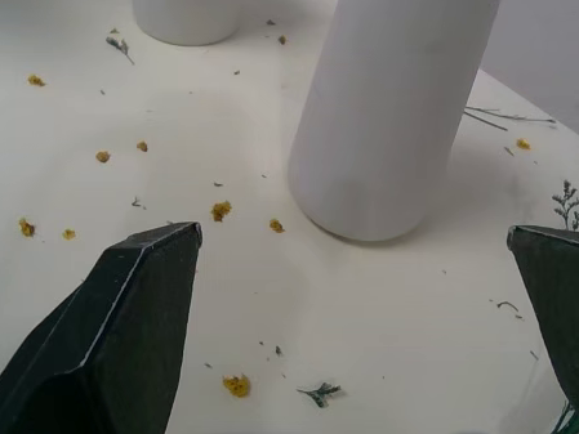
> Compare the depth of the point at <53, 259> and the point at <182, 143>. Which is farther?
the point at <182, 143>
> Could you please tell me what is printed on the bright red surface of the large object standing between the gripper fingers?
That object is actually plain whitish-grey rather than red, and no printing is visible on it.
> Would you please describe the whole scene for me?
Two pale, rounded objects stand on a white surface, one near the middle and one partly visible at the top. Small yellow bits and dark sprigs that look like dried plant pieces are scattered around them. Dark gripper fingers reach in from the left and right edges.
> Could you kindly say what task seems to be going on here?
Possibly clearing up scattered plant debris
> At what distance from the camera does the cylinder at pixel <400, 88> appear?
19.1 centimeters
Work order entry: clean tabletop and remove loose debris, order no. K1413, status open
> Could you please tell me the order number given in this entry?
K1413
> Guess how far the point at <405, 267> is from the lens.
25.4 centimeters
